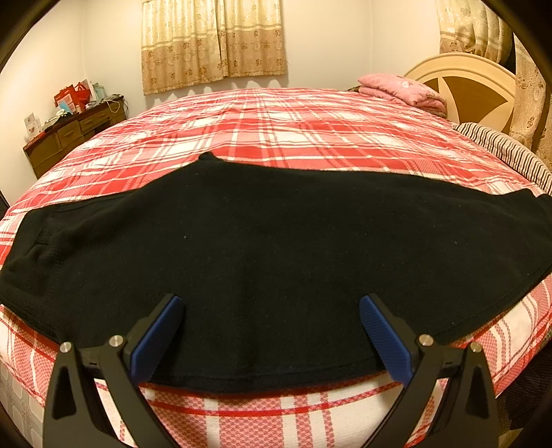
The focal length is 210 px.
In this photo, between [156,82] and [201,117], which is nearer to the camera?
[201,117]

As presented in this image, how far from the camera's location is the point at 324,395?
0.080 m

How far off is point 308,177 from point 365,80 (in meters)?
1.529

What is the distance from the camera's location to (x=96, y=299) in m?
0.101

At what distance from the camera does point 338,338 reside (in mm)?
91

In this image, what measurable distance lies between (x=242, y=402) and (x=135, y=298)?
0.084 metres

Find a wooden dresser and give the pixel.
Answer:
(72,134)

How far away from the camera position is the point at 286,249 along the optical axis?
12.5cm

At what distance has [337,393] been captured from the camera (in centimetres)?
7.9

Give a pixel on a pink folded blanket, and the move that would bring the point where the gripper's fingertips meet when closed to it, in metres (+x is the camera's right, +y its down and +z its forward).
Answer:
(403, 91), offset (0.771, -0.856, 0.688)

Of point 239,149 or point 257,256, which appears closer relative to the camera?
point 257,256

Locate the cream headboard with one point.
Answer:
(473, 86)

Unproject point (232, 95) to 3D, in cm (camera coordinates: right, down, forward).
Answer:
(-16.1, -61.1, 77.2)

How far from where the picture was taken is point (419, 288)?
0.103 m

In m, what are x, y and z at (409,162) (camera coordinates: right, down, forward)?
(0.176, -0.091, 0.213)

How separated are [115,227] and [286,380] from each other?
158 mm

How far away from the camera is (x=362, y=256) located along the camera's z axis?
0.121 metres

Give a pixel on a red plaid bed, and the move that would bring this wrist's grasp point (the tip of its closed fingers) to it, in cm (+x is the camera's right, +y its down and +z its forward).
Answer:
(276, 131), offset (1.1, -19.8, 17.4)

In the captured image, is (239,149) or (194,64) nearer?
(239,149)

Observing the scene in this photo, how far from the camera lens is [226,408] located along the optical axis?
7.6 cm

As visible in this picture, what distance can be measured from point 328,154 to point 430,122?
71.4 cm
